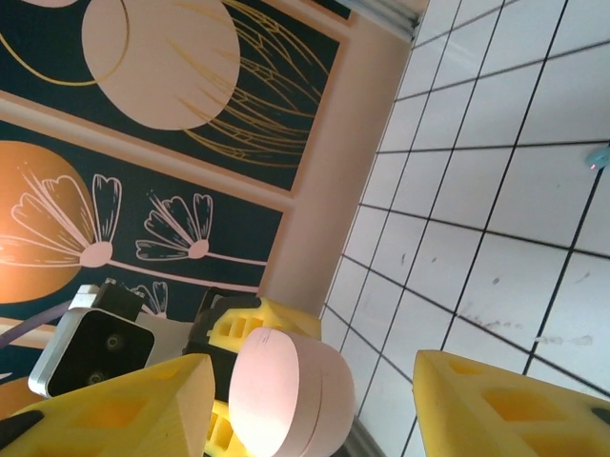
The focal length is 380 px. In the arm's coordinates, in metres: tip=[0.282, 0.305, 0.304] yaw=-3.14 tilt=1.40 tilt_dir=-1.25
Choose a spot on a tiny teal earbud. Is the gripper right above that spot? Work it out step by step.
Tiny teal earbud: at (598, 159)
Spot straight below the gripper: right of the image
Error right in the image ≈ 0.026 m, ignoring height (the point only appears left of the landing spot because of the viewpoint)
Error up in the image ≈ 0.227 m
Image right, in the arm's axes = (cos(yaw), sin(yaw)) = (cos(-3.14), sin(-3.14)) = (-1.000, -0.002)
Image up, in the arm's axes = (-sin(yaw), cos(yaw)) = (0.002, -1.000)
Move = error right × image right + error up × image up = 0.026 × (-1.000, -0.002) + 0.227 × (0.002, -1.000) = (-0.026, -0.227) m
New position = tip + move = (0.282, 0.305) + (-0.026, -0.227) = (0.256, 0.078) m
Distance to move = √((-0.026)² + (-0.227)²) = 0.228 m
Lined up (within 0.02 m)? 0.228 ≥ 0.02, so no
